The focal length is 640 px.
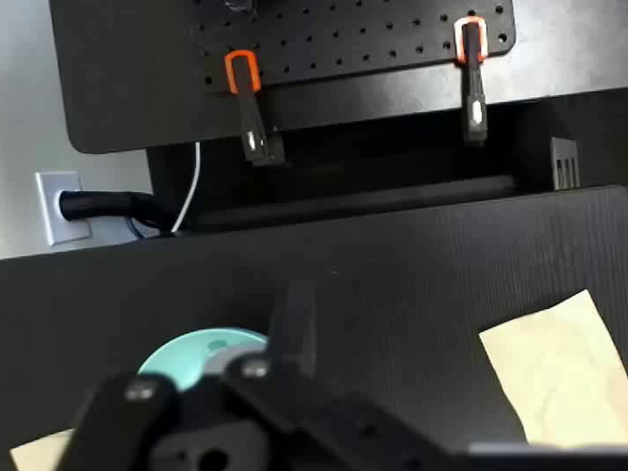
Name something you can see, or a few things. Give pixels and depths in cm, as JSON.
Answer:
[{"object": "bowl", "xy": [176, 360], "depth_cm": 60.9}]

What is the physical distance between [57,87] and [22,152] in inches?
7.07

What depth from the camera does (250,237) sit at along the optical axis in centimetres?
60.4

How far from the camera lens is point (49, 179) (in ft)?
3.62

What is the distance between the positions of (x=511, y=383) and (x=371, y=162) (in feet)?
3.11

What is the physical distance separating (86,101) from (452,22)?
1.175 feet

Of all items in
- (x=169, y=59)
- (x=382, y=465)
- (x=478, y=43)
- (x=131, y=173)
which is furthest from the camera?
(x=131, y=173)

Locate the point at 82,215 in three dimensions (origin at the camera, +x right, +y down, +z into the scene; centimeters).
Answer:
(-39.3, -3.4, 113.7)

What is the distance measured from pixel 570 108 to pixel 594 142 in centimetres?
9.5

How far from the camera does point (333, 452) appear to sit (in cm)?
8.7

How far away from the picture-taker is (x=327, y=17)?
1.928 ft

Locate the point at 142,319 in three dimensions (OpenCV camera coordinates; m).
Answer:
(-0.160, 0.080, 0.620)

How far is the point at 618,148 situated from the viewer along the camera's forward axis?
1410 mm

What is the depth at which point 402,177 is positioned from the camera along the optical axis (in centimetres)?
146.4

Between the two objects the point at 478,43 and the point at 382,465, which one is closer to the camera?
the point at 382,465

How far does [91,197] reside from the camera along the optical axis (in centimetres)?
115.1

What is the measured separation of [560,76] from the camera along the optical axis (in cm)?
56.3

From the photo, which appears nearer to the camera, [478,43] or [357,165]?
[478,43]
